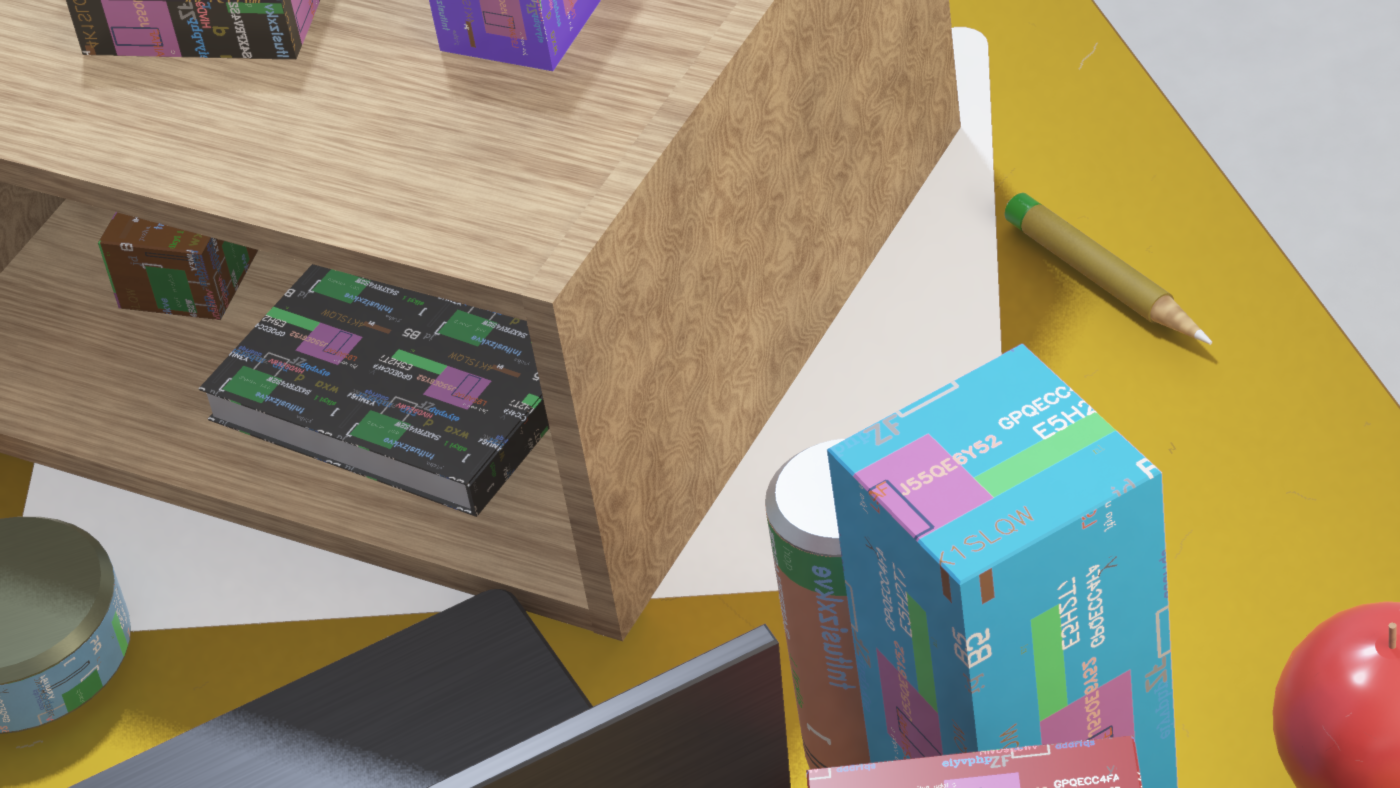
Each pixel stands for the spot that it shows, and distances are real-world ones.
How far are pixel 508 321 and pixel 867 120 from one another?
16.1cm

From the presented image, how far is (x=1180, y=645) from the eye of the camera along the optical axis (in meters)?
1.31

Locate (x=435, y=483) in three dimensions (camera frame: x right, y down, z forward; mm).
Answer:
(-100, 34, 1387)

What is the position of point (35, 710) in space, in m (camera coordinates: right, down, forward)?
(-0.243, 0.116, 1.340)

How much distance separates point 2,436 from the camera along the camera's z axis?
1.45 metres

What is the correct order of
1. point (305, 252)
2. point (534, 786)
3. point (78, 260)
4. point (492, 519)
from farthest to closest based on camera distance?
point (78, 260) > point (492, 519) > point (305, 252) > point (534, 786)

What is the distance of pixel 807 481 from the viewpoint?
120.5 centimetres

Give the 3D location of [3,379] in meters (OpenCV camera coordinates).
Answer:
(-0.280, -0.006, 1.472)

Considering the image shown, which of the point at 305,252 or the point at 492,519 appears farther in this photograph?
the point at 492,519

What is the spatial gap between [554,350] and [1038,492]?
0.697 ft

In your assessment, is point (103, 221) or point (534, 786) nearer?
point (534, 786)

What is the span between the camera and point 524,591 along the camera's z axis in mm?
1354

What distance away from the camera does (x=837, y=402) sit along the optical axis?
4.663ft

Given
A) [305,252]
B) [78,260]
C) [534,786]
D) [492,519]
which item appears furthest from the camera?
[78,260]

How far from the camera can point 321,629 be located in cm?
136.9

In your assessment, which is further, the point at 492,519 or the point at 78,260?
the point at 78,260

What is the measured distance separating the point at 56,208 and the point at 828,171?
34.7cm

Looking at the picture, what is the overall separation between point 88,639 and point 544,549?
6.74 inches

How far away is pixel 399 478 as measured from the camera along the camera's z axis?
1.40 metres

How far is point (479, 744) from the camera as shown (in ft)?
4.27

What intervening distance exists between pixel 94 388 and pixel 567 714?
274 millimetres

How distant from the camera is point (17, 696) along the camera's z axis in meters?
1.33

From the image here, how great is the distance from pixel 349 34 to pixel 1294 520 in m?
0.39
